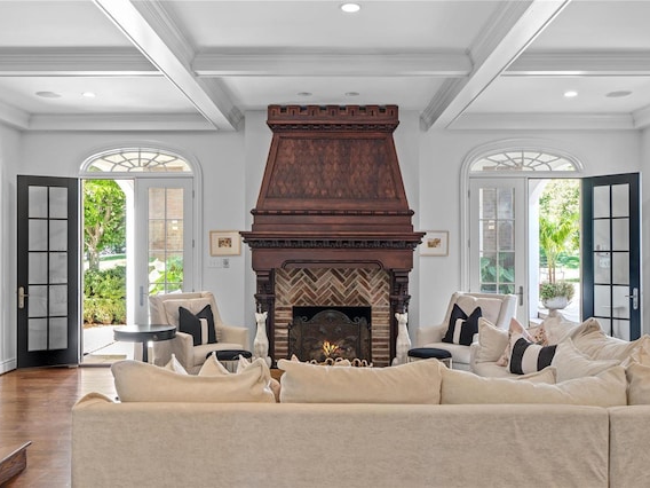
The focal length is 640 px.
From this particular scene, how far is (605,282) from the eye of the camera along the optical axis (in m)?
7.03

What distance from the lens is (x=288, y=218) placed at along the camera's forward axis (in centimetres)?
651

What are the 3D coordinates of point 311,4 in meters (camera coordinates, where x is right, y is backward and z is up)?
(-0.08, -3.94, 1.48)

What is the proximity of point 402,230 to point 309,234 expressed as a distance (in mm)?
949

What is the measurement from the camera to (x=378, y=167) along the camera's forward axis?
6631mm

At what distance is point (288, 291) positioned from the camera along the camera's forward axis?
22.3 feet

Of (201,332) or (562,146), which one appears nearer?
(201,332)

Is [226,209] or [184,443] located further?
[226,209]

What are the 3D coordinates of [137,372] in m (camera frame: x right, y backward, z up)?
(-0.76, -2.59, -0.52)

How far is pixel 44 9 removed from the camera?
159 inches

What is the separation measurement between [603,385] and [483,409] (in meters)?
0.53

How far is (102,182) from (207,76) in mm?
7337

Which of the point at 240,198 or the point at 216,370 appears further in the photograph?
the point at 240,198

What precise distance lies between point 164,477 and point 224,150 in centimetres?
529

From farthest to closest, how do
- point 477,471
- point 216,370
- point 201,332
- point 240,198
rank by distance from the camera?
point 240,198
point 201,332
point 216,370
point 477,471

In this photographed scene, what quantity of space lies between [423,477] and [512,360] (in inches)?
90.4

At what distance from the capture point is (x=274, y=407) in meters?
2.49

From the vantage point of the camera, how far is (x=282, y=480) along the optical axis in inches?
96.7

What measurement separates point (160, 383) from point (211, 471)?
1.33 ft

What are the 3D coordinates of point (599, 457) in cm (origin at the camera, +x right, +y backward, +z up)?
(105, -243, -82)

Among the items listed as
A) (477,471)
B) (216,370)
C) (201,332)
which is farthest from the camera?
(201,332)

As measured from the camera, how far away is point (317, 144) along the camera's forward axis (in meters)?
6.65

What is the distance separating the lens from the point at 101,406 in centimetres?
250
